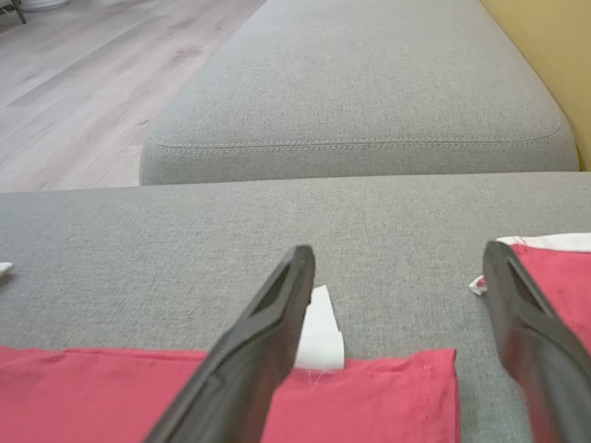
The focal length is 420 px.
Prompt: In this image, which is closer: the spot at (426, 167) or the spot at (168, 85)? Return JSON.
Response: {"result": "spot at (426, 167)"}

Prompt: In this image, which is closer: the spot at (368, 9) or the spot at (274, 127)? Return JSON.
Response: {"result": "spot at (274, 127)"}

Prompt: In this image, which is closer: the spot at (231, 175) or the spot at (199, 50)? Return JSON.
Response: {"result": "spot at (231, 175)"}

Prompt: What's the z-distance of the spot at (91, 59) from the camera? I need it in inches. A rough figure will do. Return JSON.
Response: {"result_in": 79}

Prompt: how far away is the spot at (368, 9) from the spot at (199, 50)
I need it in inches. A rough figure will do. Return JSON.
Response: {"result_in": 52}

